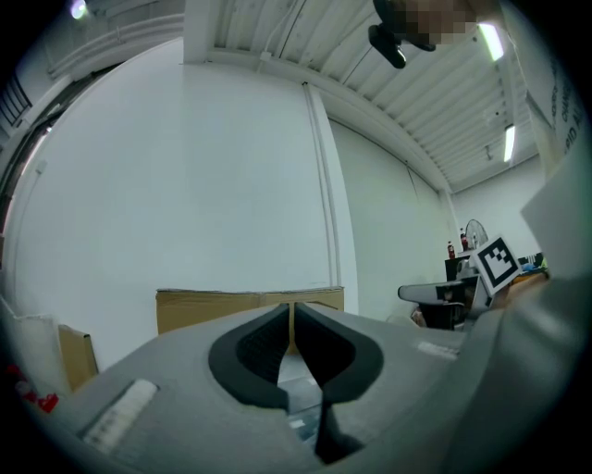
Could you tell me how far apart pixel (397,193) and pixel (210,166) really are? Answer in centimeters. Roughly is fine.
Around 175 centimeters.

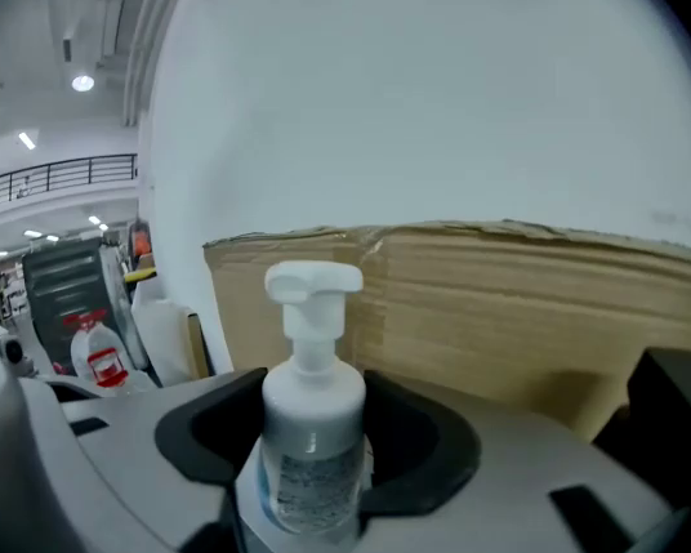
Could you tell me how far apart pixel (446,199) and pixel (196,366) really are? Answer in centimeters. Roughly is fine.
Around 85 centimeters.

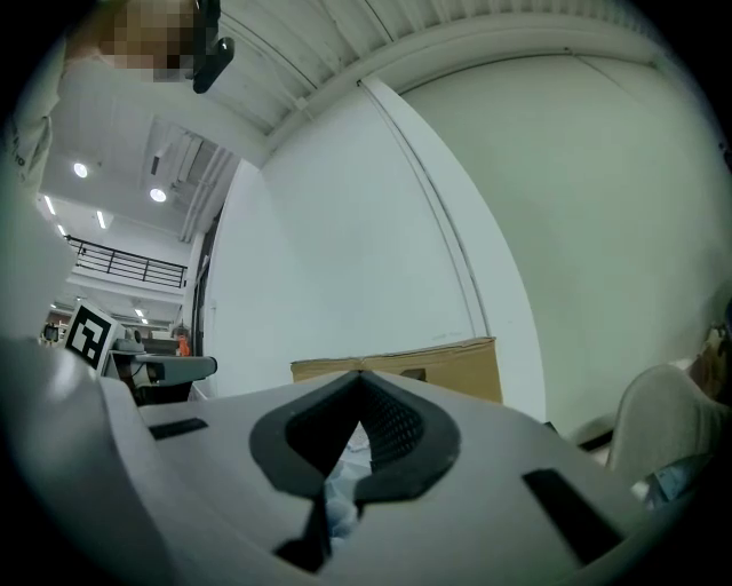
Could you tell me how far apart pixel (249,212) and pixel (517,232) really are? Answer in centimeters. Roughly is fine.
Around 170 centimeters.

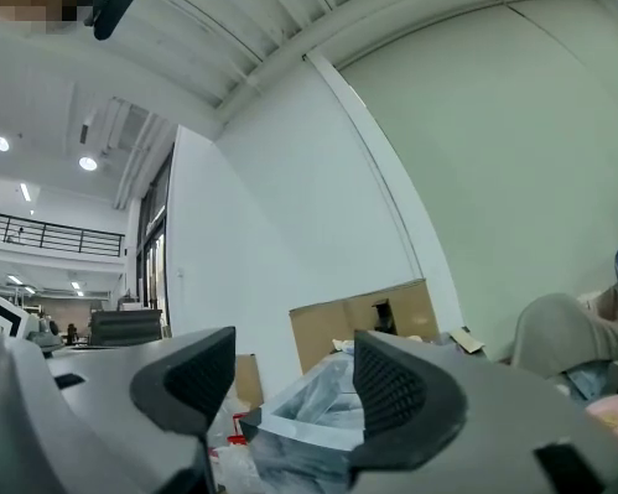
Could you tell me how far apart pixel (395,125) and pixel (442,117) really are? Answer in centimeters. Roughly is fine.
Around 27 centimeters.

